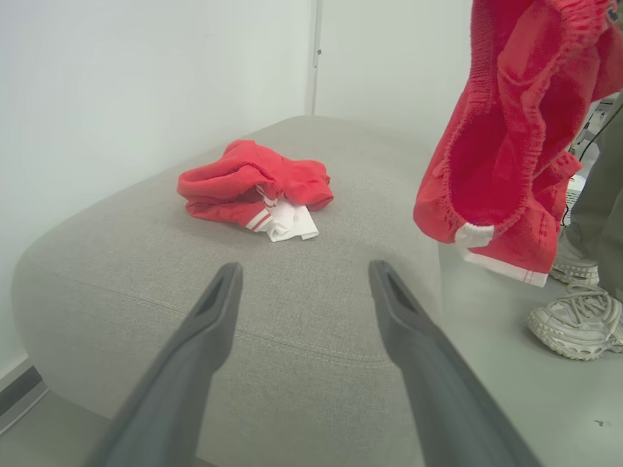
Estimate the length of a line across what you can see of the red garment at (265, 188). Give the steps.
Real size ≈ 18.7 cm
Edges: (188, 170), (327, 203)
Apparent size = sqrt((327 - 188)^2 + (203 - 170)^2) = 143 px
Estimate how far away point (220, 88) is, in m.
0.94
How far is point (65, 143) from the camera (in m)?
0.55
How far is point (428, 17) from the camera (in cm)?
129.0
